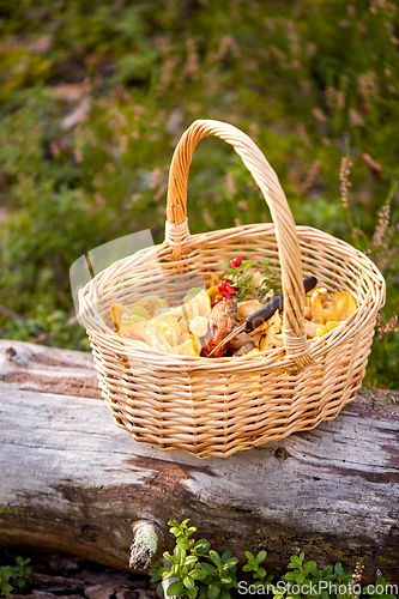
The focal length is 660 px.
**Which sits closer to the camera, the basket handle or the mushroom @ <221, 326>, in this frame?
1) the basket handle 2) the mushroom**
1

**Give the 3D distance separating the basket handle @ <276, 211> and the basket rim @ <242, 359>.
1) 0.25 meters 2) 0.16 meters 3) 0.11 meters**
2

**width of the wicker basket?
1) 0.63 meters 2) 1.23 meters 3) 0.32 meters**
3

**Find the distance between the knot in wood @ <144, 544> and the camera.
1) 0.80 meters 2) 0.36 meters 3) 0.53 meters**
1

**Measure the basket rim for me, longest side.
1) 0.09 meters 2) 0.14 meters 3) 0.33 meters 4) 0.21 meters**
3

